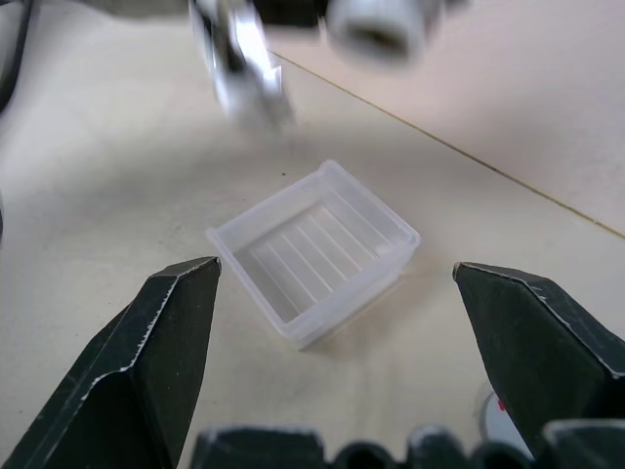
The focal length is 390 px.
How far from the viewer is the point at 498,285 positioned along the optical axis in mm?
84

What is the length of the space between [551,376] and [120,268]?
0.258 metres

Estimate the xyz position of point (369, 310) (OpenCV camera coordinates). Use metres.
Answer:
(0.038, 0.048, 0.237)

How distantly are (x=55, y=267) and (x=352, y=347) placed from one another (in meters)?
0.209

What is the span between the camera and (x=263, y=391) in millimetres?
209

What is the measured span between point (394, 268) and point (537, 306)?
168 mm

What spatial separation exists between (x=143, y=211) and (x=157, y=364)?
0.248 meters

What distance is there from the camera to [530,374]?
7.4 centimetres

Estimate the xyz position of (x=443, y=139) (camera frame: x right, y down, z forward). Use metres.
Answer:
(0.110, -0.075, 0.312)

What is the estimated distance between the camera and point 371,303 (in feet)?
0.787

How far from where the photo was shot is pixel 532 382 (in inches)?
2.88

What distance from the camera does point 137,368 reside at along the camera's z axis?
0.059m

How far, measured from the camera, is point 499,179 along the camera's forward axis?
0.945 feet

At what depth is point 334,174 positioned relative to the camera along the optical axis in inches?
10.68

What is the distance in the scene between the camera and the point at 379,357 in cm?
22.0

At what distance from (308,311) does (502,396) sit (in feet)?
0.465

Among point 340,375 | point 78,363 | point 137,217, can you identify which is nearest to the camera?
point 78,363

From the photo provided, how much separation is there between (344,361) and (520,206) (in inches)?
6.64

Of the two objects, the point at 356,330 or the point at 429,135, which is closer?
the point at 356,330

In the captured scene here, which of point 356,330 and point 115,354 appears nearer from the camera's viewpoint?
point 115,354

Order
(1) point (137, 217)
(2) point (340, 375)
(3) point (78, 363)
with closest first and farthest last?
1. (3) point (78, 363)
2. (2) point (340, 375)
3. (1) point (137, 217)

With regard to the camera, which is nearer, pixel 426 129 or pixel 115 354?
pixel 115 354

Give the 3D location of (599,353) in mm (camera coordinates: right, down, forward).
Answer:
(46, 19, 60)
